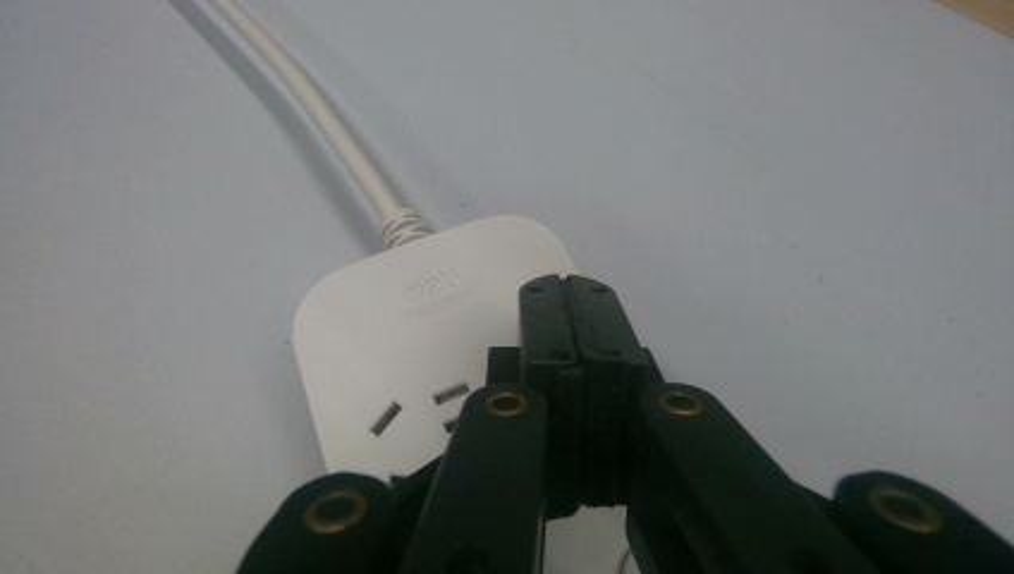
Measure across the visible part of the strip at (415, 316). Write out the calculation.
Actual size ≈ 6.3 cm
Edges: (320, 446), (488, 219)
Size in pixels = √((488 - 320)² + (446 - 219)²) = 282 px
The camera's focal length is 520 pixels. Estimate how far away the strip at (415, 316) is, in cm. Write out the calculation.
Distance from the camera = focal length × actual size / size in pixels = 520 × 6.3 / 282 = 11.6 cm
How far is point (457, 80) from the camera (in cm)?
19.4
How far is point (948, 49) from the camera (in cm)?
21.1
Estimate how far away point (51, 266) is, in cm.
15.3
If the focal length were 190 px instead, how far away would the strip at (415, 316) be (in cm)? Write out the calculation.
Distance from the camera = focal length × actual size / size in pixels = 190 × 6.3 / 282 = 4.2 cm
